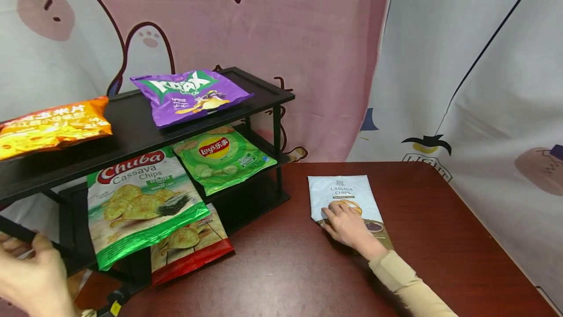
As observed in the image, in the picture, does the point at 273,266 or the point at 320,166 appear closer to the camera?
the point at 273,266

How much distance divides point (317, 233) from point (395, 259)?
198 mm

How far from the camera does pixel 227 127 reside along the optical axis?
0.58m

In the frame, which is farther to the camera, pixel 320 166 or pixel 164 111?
pixel 320 166

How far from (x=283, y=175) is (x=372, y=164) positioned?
1.108ft

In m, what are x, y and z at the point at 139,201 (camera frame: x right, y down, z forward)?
(-0.265, 0.090, 0.401)

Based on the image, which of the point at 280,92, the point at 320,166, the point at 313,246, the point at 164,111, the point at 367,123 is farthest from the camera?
the point at 320,166

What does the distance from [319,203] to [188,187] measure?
0.36 metres

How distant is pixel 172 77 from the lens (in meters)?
0.42

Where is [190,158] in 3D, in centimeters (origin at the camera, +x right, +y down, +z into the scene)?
(-19.9, -0.2, 48.6)

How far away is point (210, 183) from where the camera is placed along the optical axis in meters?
0.43

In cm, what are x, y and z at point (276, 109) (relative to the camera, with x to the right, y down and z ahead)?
(0.2, -11.9, 44.4)

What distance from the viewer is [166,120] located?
0.980 feet

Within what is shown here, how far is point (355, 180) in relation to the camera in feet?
2.19

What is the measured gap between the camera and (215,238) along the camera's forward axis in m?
0.51

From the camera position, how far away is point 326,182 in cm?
66.3

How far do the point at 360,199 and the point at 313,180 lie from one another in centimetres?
15.4

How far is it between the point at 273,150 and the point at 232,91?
21.5 cm

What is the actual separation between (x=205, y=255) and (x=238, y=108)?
383mm

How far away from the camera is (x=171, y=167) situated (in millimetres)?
477

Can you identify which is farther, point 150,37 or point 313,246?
point 313,246

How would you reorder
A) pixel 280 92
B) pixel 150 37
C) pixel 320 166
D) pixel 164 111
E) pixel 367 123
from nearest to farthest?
pixel 164 111 → pixel 280 92 → pixel 150 37 → pixel 367 123 → pixel 320 166

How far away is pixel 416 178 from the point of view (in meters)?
0.71
